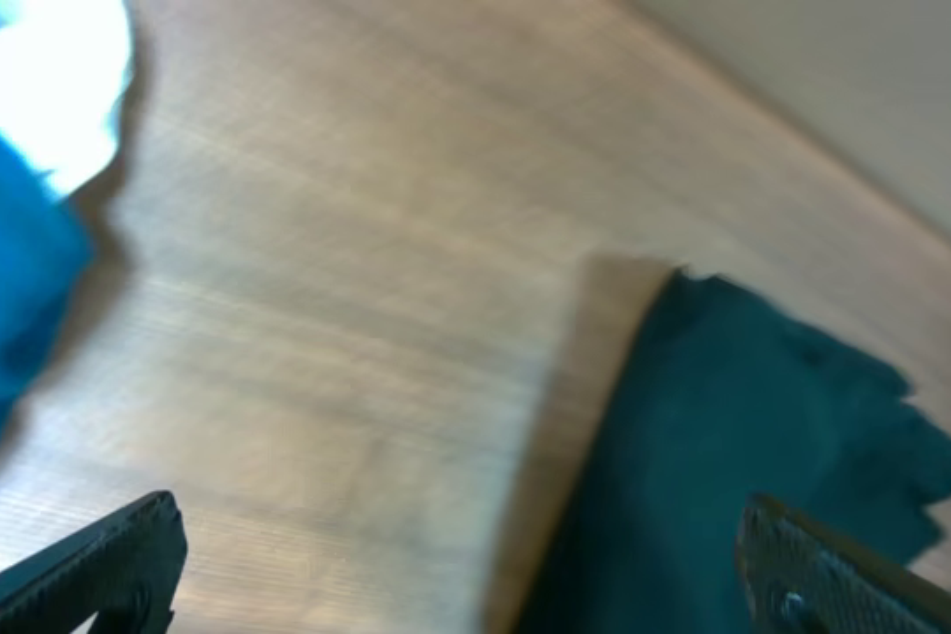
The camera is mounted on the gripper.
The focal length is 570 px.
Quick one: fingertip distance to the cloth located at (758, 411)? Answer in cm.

That's about 29.4 cm.

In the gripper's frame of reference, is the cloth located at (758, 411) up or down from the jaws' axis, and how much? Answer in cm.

Shift 12.3 cm down.

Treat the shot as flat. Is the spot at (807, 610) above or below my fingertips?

In the shot, the spot at (807, 610) is below the fingertips.

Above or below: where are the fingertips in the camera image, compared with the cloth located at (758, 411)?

In the camera image, the fingertips are below the cloth located at (758, 411).

